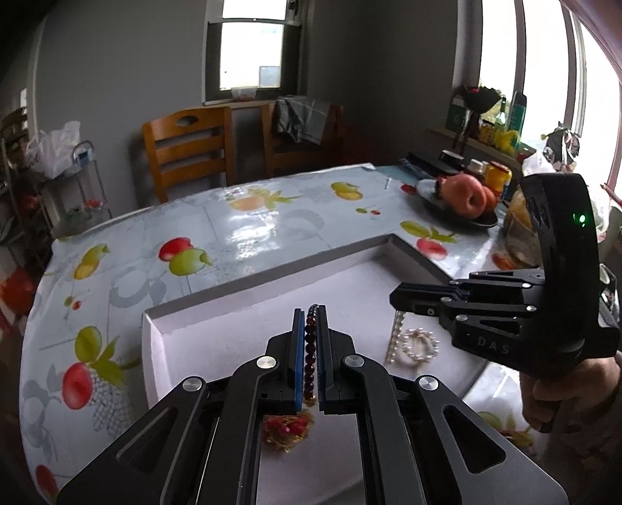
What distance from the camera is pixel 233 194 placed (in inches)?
17.07

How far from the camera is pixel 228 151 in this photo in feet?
3.308

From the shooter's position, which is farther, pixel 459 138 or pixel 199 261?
pixel 459 138

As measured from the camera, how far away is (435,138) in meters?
0.885

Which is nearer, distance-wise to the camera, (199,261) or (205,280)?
(205,280)

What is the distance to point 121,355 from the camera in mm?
167

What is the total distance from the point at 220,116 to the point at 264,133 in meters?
0.230

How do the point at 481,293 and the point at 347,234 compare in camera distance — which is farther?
the point at 347,234

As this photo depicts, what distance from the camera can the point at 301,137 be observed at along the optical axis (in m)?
1.022

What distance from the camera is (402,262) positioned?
11.33 inches

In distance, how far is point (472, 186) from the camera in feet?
1.181

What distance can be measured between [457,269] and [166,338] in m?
0.377

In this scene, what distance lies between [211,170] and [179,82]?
0.485m

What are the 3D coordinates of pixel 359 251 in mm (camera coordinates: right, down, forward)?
(57, -7, 283)

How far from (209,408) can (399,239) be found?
27.7 centimetres

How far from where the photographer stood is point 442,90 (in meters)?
0.744

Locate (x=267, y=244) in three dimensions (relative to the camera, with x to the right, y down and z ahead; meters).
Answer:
(-0.059, -0.017, 0.322)
